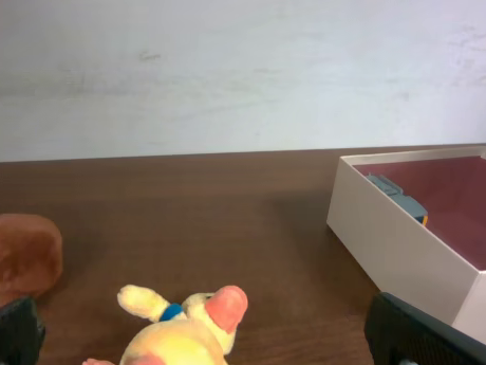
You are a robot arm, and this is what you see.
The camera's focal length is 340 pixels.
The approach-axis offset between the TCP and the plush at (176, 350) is 0.070m.
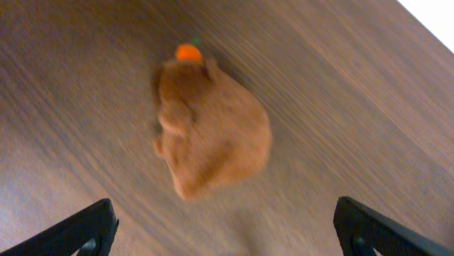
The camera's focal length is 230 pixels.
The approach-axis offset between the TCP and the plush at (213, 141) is 0.068m.
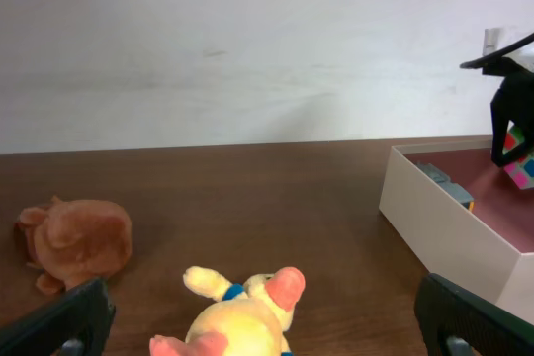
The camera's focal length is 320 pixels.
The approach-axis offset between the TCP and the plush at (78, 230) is 0.168m.
